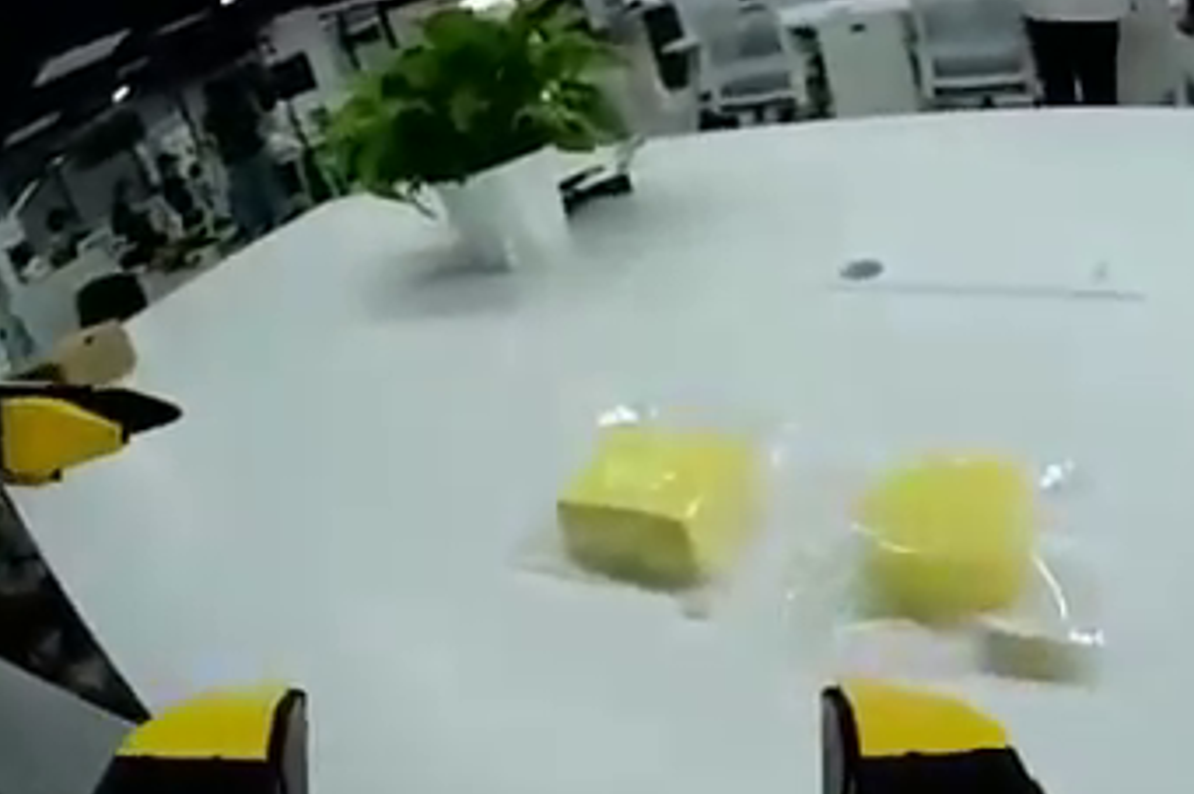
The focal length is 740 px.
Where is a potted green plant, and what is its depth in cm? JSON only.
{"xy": [481, 117], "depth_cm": 79.2}
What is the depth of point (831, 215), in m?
0.740
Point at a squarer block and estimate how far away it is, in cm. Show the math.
Position in the image: (656, 501)
Endpoints: (562, 492), (753, 519)
Size in pixels = √((753 − 562)² + (519 − 492)²) = 193 px
Actual size ≈ 10.3 cm
Distance = focal length × actual size / size in pixels = 740 × 10.3 / 193 = 39.5 cm
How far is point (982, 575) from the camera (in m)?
0.259
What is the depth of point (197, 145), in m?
5.194
